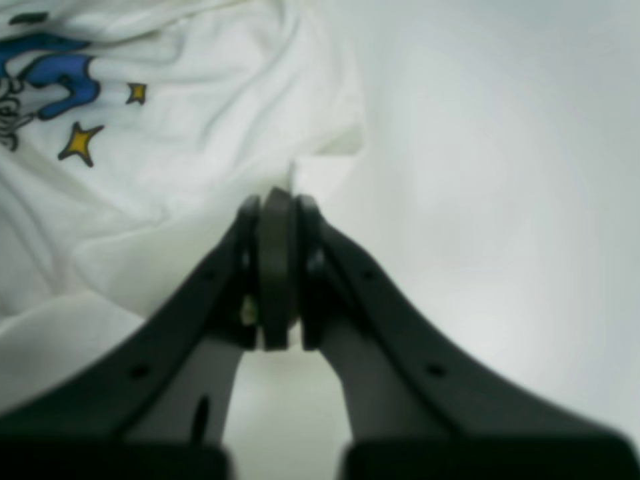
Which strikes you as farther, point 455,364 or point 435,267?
point 435,267

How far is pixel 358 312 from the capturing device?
0.076 metres

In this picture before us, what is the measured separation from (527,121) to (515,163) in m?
0.028

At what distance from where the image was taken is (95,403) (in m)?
0.049

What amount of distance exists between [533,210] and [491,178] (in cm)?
3.1

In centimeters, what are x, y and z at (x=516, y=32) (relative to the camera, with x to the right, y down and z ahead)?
(12.4, -13.2, 24.2)

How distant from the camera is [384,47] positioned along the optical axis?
23.9cm

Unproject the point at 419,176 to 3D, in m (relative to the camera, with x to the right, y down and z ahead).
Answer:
(0.060, -0.039, 0.231)

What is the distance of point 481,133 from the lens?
0.770ft

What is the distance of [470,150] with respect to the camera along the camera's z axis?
0.234 metres

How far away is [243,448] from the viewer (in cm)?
20.4

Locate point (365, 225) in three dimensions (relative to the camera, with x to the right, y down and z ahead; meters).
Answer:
(0.027, -0.009, 0.226)

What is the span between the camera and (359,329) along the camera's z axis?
7.5 centimetres

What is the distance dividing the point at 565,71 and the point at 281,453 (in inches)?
11.32

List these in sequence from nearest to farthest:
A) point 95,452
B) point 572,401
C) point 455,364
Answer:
point 95,452, point 455,364, point 572,401

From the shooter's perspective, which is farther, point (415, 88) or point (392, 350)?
point (415, 88)

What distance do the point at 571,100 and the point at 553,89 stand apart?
0.013 meters

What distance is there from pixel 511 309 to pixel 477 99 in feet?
0.426

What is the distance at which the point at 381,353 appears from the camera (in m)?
0.065

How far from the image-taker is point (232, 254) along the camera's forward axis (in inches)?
3.56

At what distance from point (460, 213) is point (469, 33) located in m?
0.118

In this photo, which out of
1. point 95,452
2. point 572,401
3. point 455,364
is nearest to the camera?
point 95,452

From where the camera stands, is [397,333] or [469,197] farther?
[469,197]
